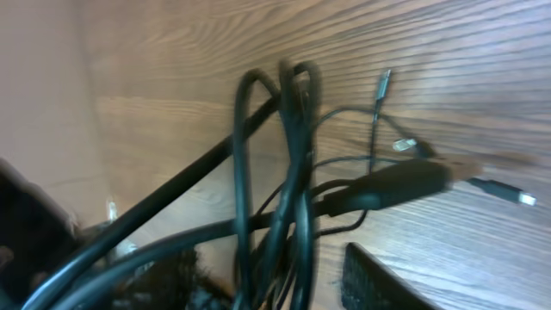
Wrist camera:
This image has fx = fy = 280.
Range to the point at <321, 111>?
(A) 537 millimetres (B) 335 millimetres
B
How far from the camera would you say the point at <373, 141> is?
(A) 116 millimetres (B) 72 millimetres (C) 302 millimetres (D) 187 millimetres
C
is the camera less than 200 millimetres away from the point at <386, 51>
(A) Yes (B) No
B
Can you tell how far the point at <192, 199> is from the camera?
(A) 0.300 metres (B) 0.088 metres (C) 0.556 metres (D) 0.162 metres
C
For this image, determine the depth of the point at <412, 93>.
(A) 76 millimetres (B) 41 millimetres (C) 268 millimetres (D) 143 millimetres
C
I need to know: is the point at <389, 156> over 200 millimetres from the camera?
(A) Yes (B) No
A
